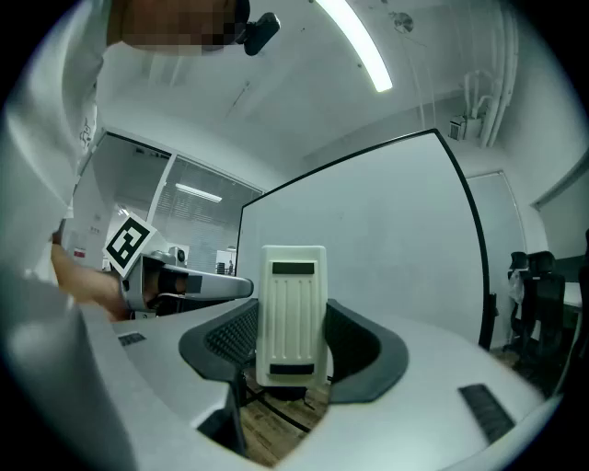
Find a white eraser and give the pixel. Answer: [292, 312]
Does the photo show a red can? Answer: no
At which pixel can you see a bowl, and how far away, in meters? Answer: There isn't a bowl in this view.
